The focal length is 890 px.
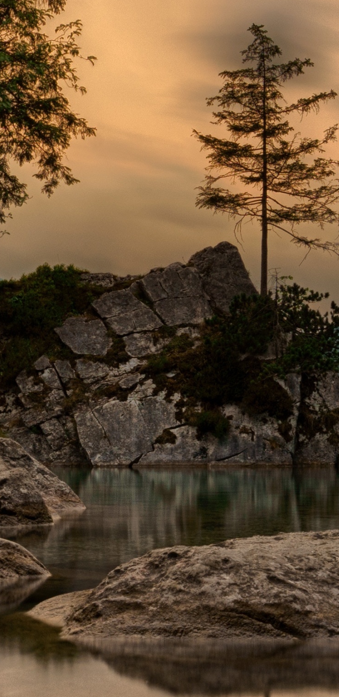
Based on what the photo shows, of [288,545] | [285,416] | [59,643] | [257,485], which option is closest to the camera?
[59,643]

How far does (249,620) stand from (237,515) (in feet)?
27.7

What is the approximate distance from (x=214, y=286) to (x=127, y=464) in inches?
392

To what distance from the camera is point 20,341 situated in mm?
35436

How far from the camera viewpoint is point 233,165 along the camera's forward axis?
43.5 metres

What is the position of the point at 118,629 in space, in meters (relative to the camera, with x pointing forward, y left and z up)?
(6.84, 0.39, -2.17)

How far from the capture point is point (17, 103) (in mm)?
37042

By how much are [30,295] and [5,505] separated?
2220 cm

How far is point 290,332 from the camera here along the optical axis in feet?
119

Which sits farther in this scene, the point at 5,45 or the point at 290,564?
the point at 5,45

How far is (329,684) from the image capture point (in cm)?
554

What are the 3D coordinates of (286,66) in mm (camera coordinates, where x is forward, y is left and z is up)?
(42663, -5556, 13426)

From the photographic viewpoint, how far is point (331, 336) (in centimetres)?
3494

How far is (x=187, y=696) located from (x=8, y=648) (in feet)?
5.63

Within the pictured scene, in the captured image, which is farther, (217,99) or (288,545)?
(217,99)

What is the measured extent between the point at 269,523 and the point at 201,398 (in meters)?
19.9

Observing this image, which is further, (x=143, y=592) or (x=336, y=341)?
(x=336, y=341)

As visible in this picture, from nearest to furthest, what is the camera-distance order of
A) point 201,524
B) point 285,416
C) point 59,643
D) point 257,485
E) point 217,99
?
point 59,643 < point 201,524 < point 257,485 < point 285,416 < point 217,99

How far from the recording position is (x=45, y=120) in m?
37.8

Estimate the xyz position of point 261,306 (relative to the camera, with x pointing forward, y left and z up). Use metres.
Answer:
(35.35, -3.61, 1.64)

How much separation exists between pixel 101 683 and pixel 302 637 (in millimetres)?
1947

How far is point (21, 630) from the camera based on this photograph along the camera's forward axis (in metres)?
6.93

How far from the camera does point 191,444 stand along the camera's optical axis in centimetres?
3297
